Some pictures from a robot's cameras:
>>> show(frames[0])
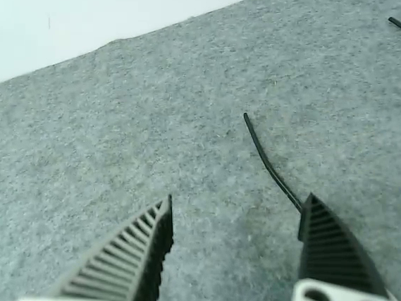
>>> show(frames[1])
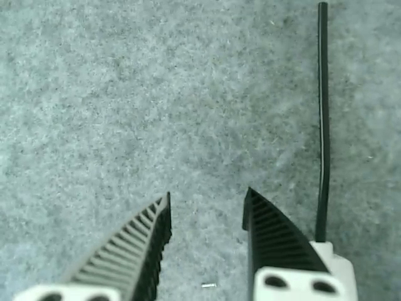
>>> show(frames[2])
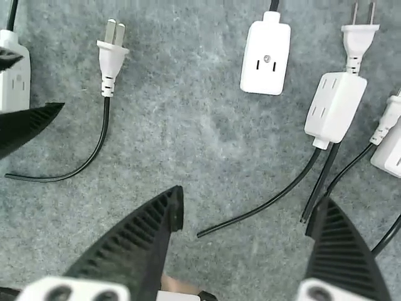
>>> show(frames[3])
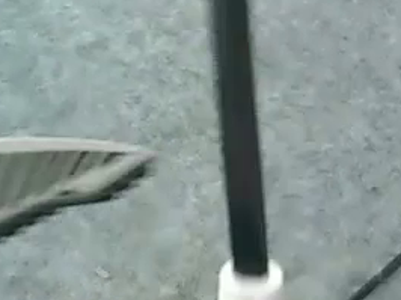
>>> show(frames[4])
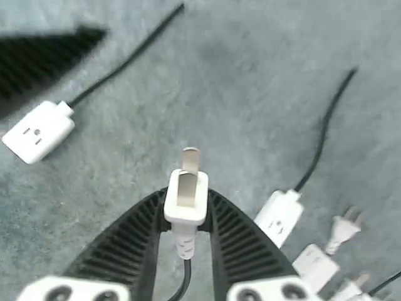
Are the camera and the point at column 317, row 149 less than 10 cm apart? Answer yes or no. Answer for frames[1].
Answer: No.
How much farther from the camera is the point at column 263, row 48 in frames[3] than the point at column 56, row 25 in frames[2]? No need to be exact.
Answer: 21 cm.
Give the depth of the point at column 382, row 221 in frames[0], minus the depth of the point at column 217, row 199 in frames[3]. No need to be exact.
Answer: -19 cm.
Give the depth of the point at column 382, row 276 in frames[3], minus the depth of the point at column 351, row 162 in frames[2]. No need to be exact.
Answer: 12 cm.
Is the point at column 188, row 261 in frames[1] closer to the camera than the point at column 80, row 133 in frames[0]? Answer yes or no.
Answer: Yes.
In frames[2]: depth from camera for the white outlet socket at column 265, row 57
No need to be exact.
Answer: 20 cm.
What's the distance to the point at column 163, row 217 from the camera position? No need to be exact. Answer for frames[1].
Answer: 11 cm.
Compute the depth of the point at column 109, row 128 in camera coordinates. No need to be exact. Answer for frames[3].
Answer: 40 cm.
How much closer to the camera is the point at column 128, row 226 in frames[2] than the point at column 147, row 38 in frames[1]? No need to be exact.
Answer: 7 cm.
